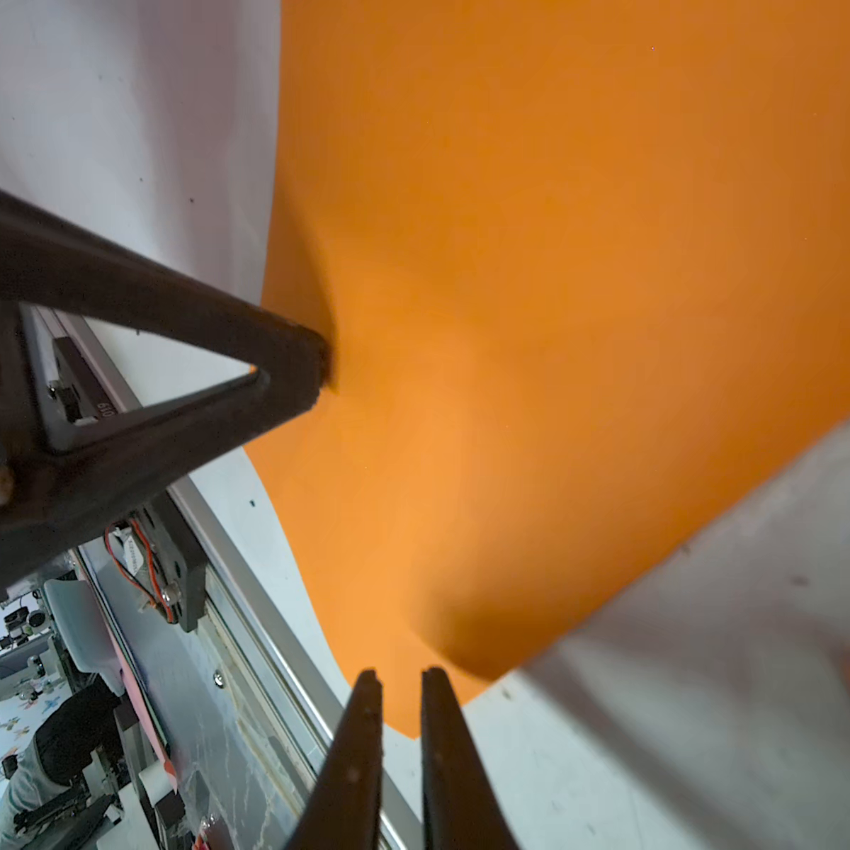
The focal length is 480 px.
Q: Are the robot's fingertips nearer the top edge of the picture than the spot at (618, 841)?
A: yes
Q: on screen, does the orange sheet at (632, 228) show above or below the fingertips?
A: above
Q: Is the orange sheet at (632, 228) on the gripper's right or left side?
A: right
